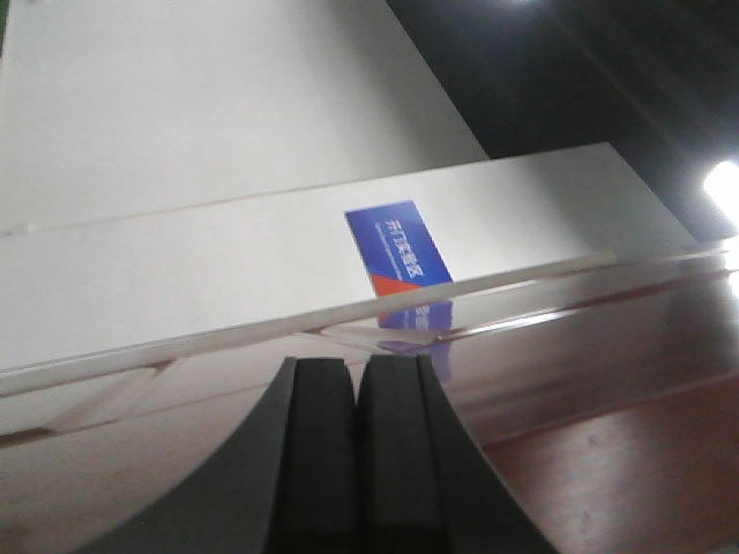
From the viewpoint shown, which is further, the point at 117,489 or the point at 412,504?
the point at 117,489

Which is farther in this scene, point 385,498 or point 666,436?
point 666,436

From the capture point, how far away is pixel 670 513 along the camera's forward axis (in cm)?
20.9

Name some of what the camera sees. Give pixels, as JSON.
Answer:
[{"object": "blue label", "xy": [398, 249]}]

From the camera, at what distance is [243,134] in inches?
90.57

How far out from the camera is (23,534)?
0.668 ft

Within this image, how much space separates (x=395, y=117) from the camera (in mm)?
2555

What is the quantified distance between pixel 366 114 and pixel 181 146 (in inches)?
31.83

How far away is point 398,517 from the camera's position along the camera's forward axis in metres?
0.07

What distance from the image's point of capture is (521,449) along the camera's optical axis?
0.731 feet

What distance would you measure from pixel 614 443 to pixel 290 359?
16.6 cm

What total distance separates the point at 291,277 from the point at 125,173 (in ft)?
2.99

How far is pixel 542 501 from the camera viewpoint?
212 mm

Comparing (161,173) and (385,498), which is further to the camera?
(161,173)

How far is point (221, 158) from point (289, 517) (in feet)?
7.24

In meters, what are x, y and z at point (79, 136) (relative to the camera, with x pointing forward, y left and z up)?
(2.194, 1.055, 0.441)

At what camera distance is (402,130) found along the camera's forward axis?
2515mm

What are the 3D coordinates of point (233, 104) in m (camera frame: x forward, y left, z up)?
(2.431, 0.519, 0.629)
